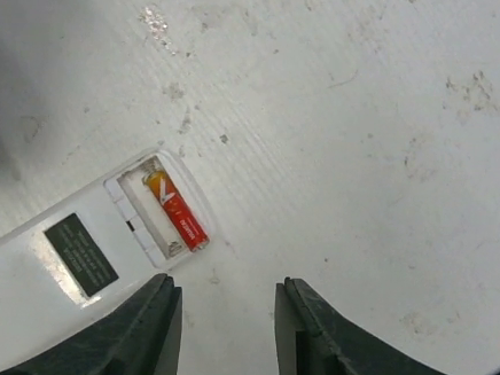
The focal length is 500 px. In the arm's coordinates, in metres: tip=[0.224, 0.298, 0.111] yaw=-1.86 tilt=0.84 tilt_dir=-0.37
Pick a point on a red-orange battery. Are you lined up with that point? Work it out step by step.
Red-orange battery: at (157, 181)
Going straight down, the gripper lands at: (212, 252)
Error right in the picture ≈ -0.026 m
Error up in the picture ≈ 0.035 m
Picture right, in the arm's axes = (cos(yaw), sin(yaw)) = (cos(-1.86), sin(-1.86)) = (-0.285, -0.958)
Picture up, in the arm's axes = (-sin(yaw), cos(yaw)) = (0.958, -0.285)
Move = error right × picture right + error up × picture up = -0.026 × (-0.285, -0.958) + 0.035 × (0.958, -0.285) = (0.041, 0.015) m
Goal = tip + move = (0.224, 0.298) + (0.041, 0.015) = (0.265, 0.313) m
Length of the move = √(0.041² + 0.015²) = 0.044 m
Lined up (within 0.02 m)? 0.044 ≥ 0.02, so no
